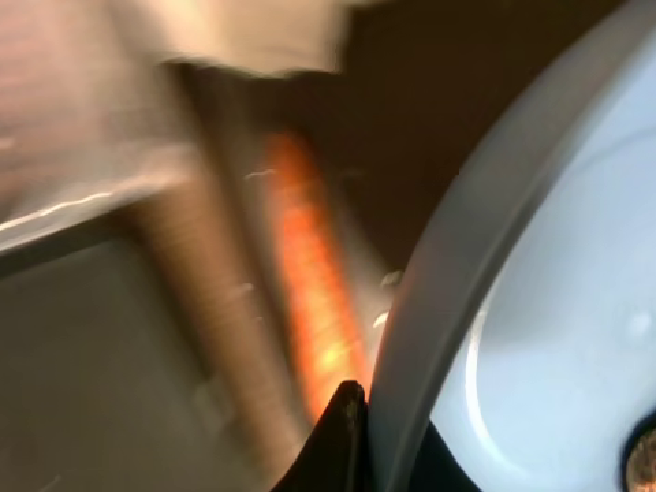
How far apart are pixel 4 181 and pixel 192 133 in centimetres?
8.9

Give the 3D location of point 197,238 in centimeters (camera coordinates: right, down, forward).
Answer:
(-6.0, -0.4, 21.5)

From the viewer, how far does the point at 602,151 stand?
3.74 inches

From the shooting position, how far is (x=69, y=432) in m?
0.237

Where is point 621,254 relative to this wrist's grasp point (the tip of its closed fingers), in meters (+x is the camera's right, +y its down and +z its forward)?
(0.065, -0.032, 0.010)

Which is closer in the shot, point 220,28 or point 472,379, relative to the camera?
point 472,379

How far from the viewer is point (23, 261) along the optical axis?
22.2 cm

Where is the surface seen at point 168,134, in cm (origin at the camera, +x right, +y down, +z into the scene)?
(-7.0, -5.0, 20.6)

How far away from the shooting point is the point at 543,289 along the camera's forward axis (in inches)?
4.21

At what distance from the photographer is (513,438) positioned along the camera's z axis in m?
0.116

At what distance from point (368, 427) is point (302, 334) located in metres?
0.125

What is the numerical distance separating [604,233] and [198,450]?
0.216 m

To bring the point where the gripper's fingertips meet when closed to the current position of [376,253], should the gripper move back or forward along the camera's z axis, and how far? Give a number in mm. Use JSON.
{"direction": "forward", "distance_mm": 115}

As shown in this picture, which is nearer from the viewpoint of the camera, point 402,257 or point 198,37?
point 198,37

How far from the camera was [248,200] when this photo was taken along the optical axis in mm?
209

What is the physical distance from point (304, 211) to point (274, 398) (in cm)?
10.0

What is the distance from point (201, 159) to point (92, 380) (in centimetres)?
12.3

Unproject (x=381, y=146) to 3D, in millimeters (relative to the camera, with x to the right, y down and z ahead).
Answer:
(25, -45, 201)

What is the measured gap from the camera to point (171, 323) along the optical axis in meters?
0.223

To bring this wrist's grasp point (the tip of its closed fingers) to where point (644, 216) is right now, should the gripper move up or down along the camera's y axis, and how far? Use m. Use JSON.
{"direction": "up", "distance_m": 0.041}

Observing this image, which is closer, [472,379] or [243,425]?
[472,379]

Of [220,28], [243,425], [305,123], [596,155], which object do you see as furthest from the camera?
[243,425]

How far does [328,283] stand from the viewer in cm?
19.4

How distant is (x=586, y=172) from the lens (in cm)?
9.7

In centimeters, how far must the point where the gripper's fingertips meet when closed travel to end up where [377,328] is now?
12.2

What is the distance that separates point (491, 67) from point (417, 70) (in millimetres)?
33

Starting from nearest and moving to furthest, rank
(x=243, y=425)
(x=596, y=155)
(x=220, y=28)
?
(x=596, y=155) < (x=220, y=28) < (x=243, y=425)
